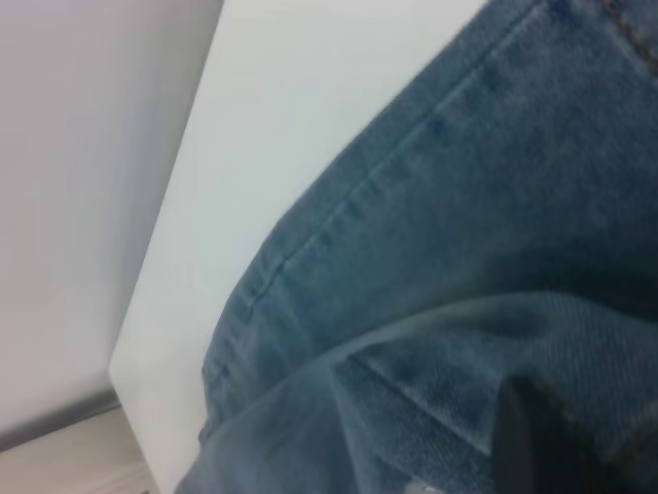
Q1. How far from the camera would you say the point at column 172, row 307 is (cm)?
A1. approximately 57.5 centimetres

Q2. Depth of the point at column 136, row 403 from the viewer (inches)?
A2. approximately 32.4 inches

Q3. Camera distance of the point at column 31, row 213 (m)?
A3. approximately 0.475 metres

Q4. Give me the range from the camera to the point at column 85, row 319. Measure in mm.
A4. approximately 687 millimetres

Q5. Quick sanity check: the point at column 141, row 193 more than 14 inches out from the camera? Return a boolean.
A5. true

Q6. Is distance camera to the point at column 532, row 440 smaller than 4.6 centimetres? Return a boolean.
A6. false

